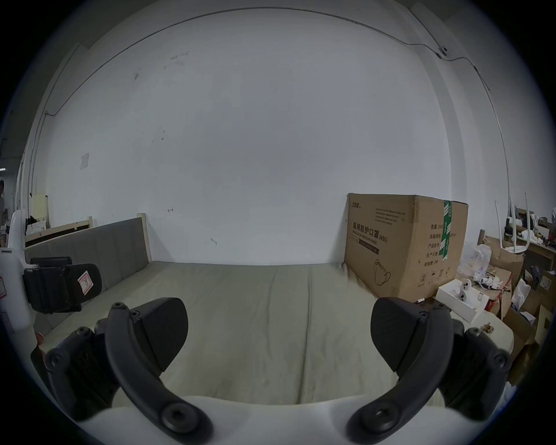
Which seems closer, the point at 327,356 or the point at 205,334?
the point at 327,356

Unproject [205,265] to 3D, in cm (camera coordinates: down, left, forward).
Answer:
(29.5, 49.8, 104.3)

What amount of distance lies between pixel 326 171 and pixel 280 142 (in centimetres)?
35.6

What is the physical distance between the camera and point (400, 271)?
0.536m

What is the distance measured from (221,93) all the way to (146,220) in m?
1.099

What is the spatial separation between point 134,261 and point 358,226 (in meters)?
1.507

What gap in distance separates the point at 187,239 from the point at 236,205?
0.438m

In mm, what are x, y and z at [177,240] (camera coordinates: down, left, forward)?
(131, 726, 1050)

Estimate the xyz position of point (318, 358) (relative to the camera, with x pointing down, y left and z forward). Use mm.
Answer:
(402, -119, 368)

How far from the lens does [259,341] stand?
447 mm

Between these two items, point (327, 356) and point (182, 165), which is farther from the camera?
point (182, 165)

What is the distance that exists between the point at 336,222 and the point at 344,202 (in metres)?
0.147

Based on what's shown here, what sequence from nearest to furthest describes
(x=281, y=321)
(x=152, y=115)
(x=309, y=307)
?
(x=281, y=321) → (x=309, y=307) → (x=152, y=115)

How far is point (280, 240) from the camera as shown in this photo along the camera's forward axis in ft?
3.563

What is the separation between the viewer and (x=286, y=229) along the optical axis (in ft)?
3.528

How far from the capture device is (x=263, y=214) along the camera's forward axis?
1.052 metres

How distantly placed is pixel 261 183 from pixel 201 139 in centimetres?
52.3

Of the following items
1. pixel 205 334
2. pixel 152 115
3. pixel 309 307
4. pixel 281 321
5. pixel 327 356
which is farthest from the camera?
pixel 152 115

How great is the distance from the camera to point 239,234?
106.6cm

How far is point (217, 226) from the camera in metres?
1.049

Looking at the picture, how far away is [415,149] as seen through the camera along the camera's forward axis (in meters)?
1.011

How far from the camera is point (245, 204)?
1.036 metres

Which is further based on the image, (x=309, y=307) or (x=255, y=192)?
(x=255, y=192)
